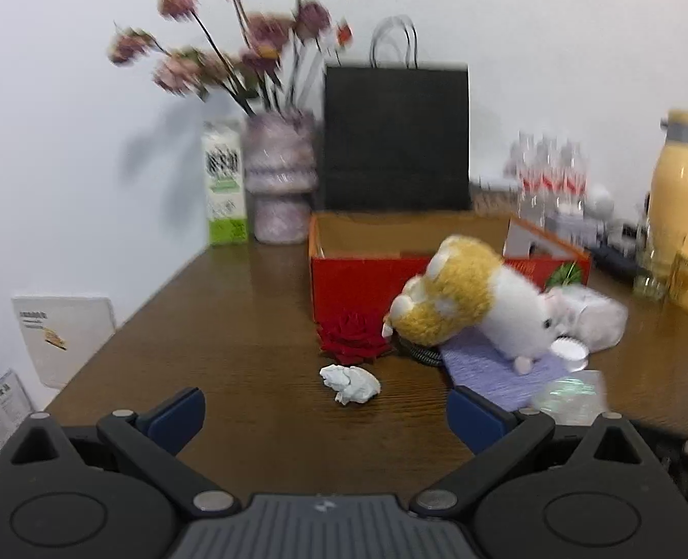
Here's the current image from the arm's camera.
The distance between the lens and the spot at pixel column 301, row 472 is 211 mm.
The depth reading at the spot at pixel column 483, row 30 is 630 mm.
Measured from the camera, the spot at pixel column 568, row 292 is 359 mm away.
